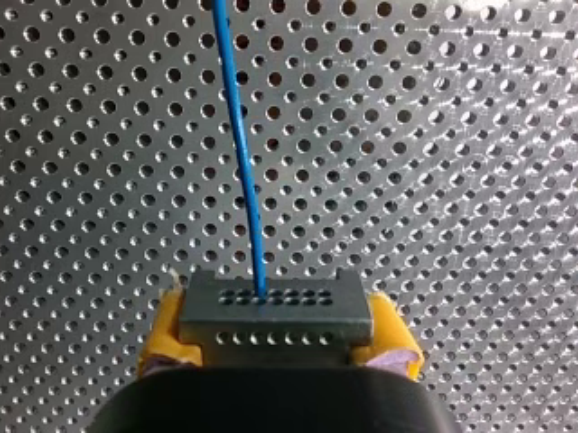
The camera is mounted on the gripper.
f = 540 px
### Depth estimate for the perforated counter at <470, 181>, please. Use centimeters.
36.0 centimeters.

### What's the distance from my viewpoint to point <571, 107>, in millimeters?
344 millimeters.

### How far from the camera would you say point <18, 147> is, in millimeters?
335 millimeters.

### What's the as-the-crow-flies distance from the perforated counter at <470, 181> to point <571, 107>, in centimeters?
7.2 centimeters.

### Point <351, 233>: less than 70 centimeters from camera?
Yes.

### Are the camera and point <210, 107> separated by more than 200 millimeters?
Yes.

